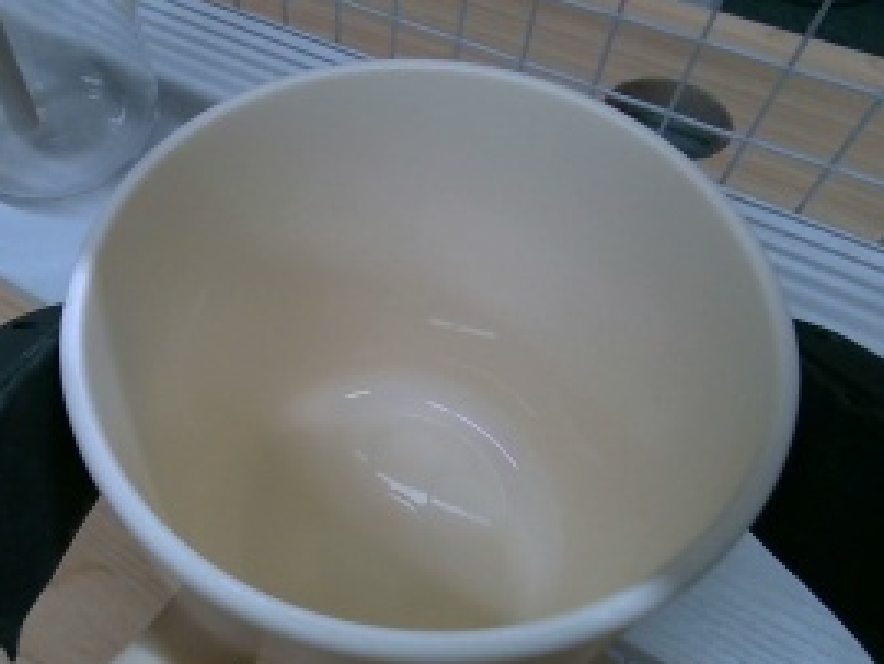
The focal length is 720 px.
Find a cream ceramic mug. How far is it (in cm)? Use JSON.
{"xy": [432, 356], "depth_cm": 14.4}
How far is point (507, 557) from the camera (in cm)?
12.3
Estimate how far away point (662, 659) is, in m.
0.155
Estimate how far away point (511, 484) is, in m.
0.133
